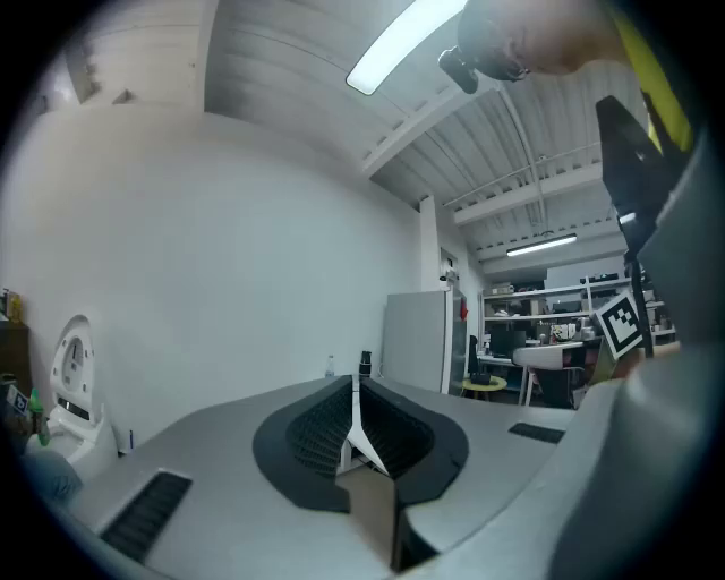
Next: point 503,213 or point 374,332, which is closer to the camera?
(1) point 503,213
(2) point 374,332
2
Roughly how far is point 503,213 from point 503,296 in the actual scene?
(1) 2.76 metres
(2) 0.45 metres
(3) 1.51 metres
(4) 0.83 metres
3
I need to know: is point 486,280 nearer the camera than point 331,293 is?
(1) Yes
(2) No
2
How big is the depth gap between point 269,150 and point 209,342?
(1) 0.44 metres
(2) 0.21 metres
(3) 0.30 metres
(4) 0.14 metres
3
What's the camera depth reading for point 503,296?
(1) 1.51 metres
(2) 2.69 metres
2
